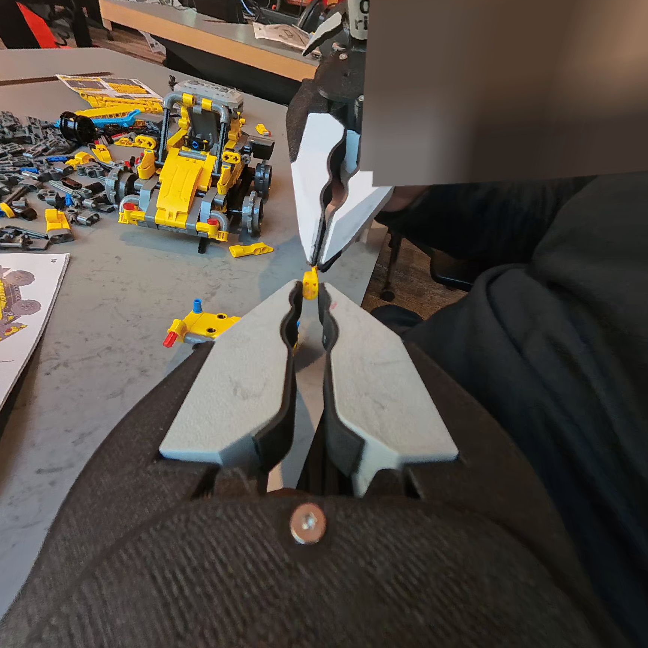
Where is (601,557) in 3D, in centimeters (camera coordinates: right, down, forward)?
(9.4, 7.9, 11.1)

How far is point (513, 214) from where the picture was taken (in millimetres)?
316

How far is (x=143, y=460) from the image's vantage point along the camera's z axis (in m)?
0.062

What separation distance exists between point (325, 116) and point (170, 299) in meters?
0.162

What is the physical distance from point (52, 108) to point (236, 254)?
0.393 metres

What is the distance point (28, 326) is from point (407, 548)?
0.753 ft

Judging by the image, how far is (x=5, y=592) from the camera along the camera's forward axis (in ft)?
0.353

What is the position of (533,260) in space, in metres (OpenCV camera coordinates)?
(0.155, -0.048, 0.231)

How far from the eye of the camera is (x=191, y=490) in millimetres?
58

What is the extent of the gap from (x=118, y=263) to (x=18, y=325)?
0.246 feet

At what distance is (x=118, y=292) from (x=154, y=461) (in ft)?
0.621

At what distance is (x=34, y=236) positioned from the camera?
22.0 cm

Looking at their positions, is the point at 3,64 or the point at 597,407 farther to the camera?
the point at 3,64

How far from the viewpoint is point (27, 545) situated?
117 mm

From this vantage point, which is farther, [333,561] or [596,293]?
[596,293]

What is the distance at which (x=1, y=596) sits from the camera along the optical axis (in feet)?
0.351

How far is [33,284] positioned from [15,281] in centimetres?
1.1

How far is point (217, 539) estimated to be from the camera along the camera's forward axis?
1.91 inches

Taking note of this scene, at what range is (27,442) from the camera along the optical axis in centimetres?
13.8

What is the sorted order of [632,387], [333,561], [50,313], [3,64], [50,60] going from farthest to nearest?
[50,60] > [3,64] > [50,313] > [632,387] > [333,561]

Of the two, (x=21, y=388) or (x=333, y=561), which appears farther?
(x=21, y=388)

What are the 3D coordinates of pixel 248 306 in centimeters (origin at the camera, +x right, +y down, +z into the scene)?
(-5.9, -1.4, 22.7)

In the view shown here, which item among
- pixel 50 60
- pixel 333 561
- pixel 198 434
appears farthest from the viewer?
pixel 50 60
